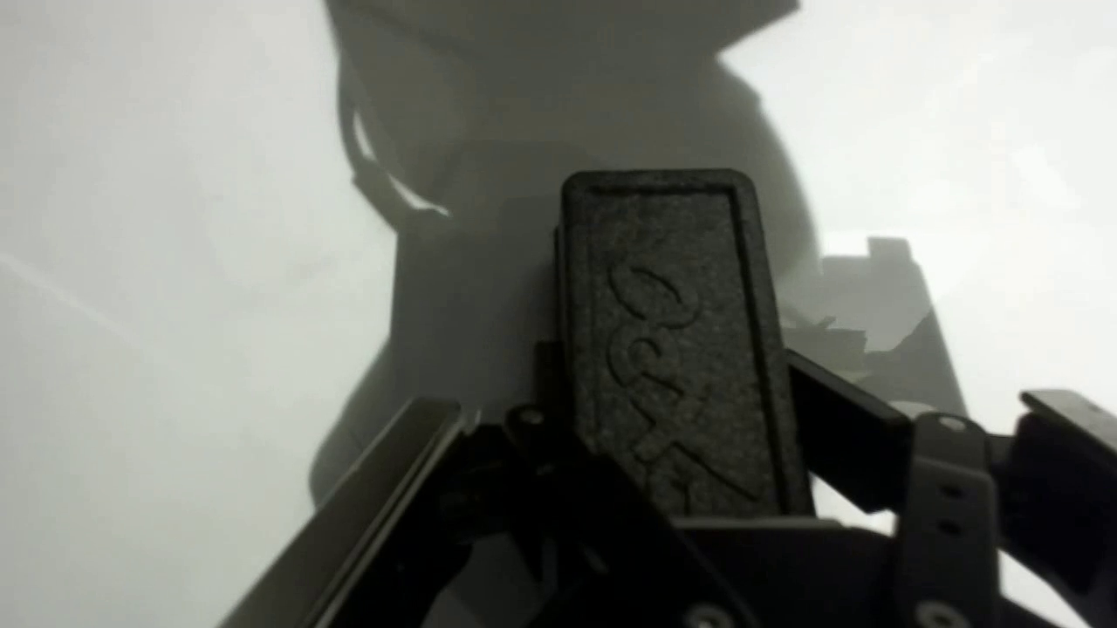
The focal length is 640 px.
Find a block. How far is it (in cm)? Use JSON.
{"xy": [673, 348], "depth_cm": 14.0}
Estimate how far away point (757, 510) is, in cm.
12.7
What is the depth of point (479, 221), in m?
0.21
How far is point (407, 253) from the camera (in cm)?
20.4
